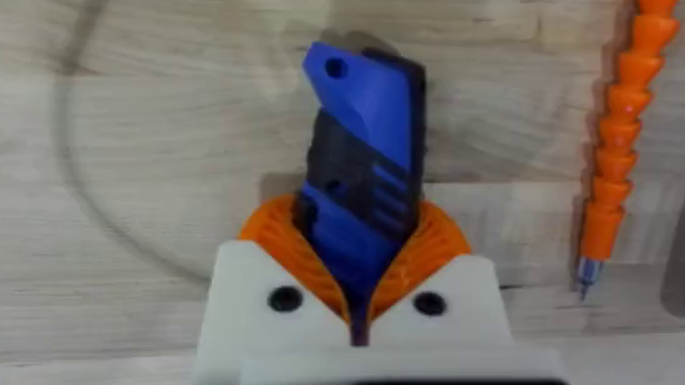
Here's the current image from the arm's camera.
Query: From this vantage point, how far off is the screwdriver at (360, 180)? Answer in inches. Leave out the unit.
Result: 7
Query: What's the length of the vector from the surface at (28, 31) to the screwdriver at (360, 180)? Answer in inches. Leave out the unit.
Result: 5
Query: Using depth, how far is the surface at (493, 236) from the surface at (529, 192)? Answer in inches. Leave out the unit.
Result: 1
Query: how far is the surface at (349, 199) from the surface at (168, 333) in real life
Answer in inches. Leave out the unit.
Result: 5
Query: How far away from the viewer does the surface at (349, 199) sit? Answer in inches. Leave out the unit.
Result: 7
